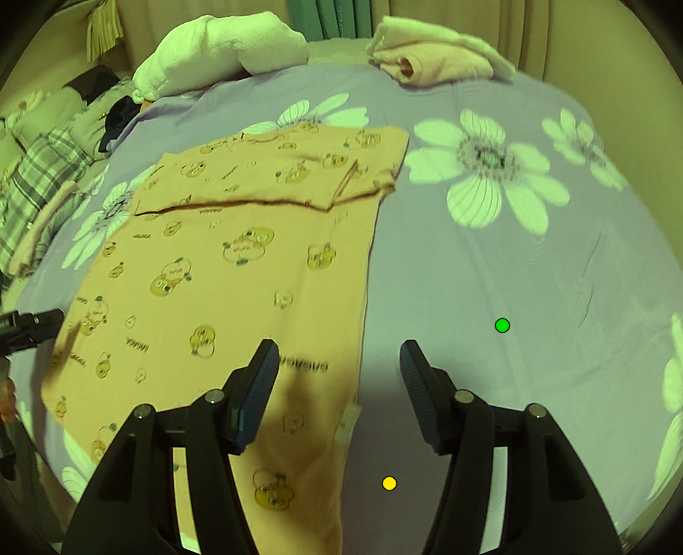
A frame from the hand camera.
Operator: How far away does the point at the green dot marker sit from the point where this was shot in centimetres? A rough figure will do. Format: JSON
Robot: {"result_cm": 15}
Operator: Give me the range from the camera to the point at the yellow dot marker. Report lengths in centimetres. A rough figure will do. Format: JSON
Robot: {"result_cm": 11}
